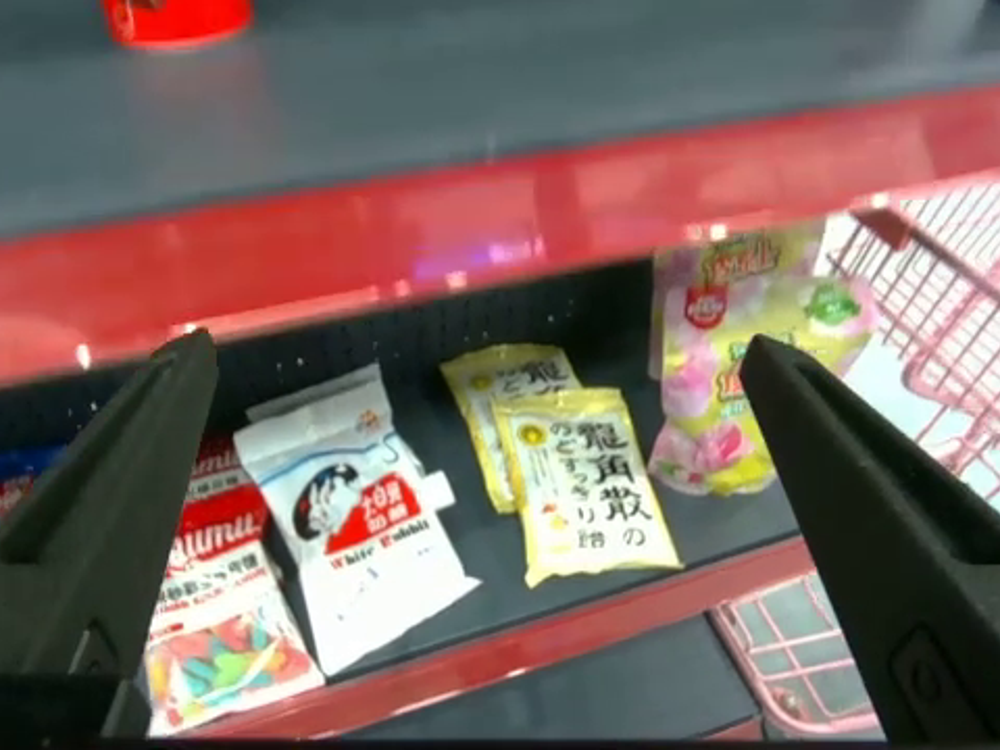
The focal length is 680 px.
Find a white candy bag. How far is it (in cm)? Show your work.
Position in the image: (323, 455)
Edges: (296, 410), (403, 632)
Size in pixels = sqrt((403 - 296)^2 + (632 - 410)^2) = 246 px
Actual size: about 20.7 cm
Distance from the camera = focal length * actual size / size in pixels = 680 * 20.7 / 246 = 57.2 cm
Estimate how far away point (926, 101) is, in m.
0.261
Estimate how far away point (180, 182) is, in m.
0.214
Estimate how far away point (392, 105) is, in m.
0.247
